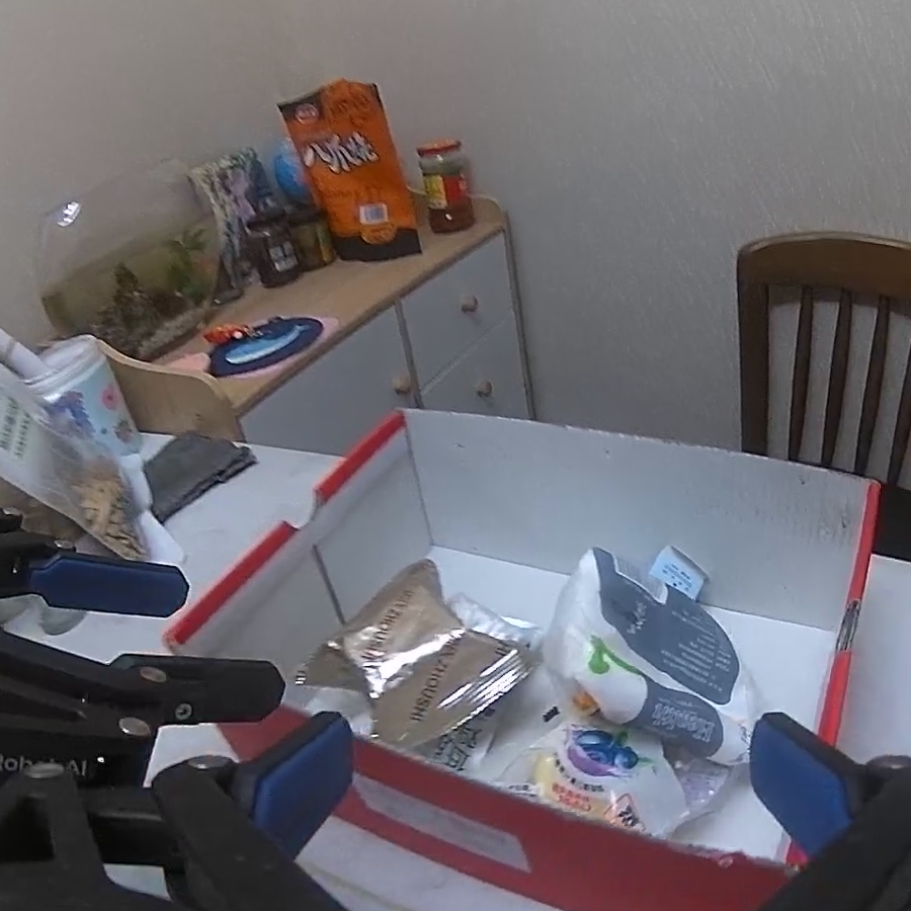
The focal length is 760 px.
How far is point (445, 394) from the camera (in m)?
1.014
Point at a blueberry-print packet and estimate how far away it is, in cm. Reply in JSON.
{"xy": [602, 758], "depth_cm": 30.9}
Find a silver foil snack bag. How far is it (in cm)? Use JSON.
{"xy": [420, 667], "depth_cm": 33.6}
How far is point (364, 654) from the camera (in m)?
0.335
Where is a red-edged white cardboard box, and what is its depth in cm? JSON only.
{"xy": [572, 854], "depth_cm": 25.0}
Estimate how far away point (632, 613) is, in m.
0.346
